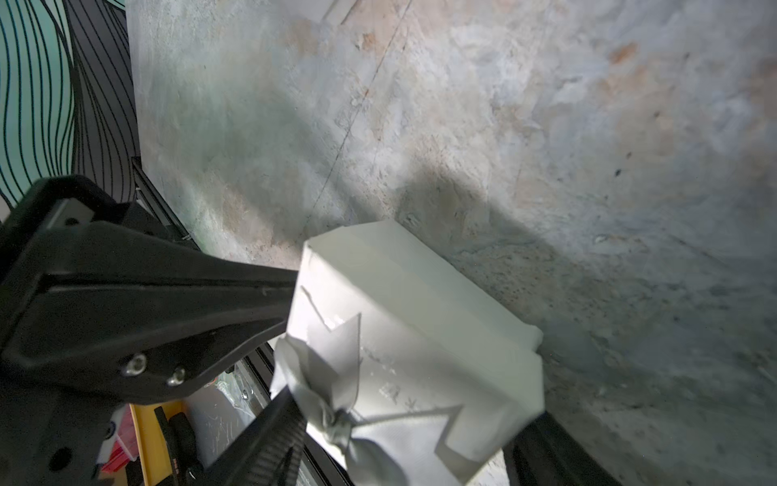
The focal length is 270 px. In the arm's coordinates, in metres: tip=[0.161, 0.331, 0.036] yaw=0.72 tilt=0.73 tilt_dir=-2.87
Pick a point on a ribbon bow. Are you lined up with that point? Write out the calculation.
Ribbon bow: pixel (336, 416)
Where the gripper would land if lowered vertically: (397, 396)
Gap right in the picture ≈ -0.008 m
Gap up in the picture ≈ 0.002 m
Picture right, in the arm's axes = (cos(yaw), sin(yaw)) = (cos(0.72), sin(0.72)) = (0.752, 0.659)
Picture up, in the arm's axes = (-sin(yaw), cos(yaw)) = (-0.659, 0.752)
Move = gap right × picture right + gap up × picture up = -0.008 × (0.752, 0.659) + 0.002 × (-0.659, 0.752) = (-0.007, -0.004) m
Target = tip + move = (0.161, 0.331) + (-0.007, -0.004) = (0.154, 0.327) m
Length of the move = √((-0.007)² + (-0.004)²) = 0.008 m
Lined up (within 0.02 m)? 0.008 < 0.02, so yes
